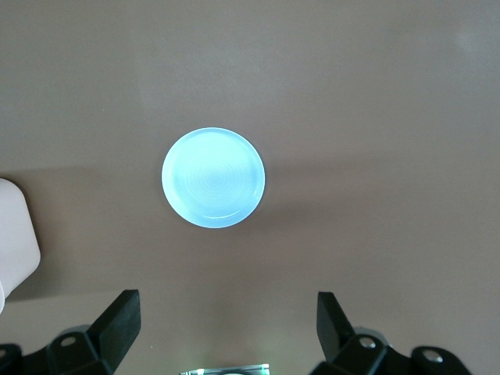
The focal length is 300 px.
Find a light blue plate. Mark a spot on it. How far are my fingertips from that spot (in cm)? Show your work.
Where the fingertips would meet: pixel (232, 298), depth ≈ 16.4 cm
Light blue plate: pixel (213, 177), depth ≈ 55.6 cm
Ahead = object depth − fingertip depth = 55.6 − 16.4 = 39.2 cm
Right of the fingertips ≈ -5.9 cm
Down from the fingertips ≈ -8.0 cm
Distance = √(ahead² + right² + down²) = √(39.2² + (-5.9)² + (-8.0)²) = 40.4 cm
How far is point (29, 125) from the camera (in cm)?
53.1
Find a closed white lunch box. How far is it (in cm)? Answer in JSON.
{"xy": [13, 235], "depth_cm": 50.3}
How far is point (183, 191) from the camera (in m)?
0.56
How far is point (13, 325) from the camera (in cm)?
62.6
